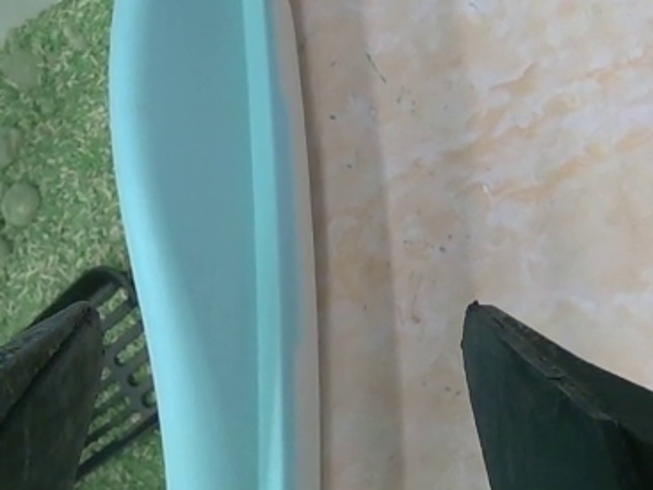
| the black slotted plastic scoop at 123,417 left/right from fingers | 111 millimetres to the left |
| gripper approach offset of the black slotted plastic scoop at 123,417 | 109 millimetres |
| the green granular litter at 41,88 left/right of gripper | left |
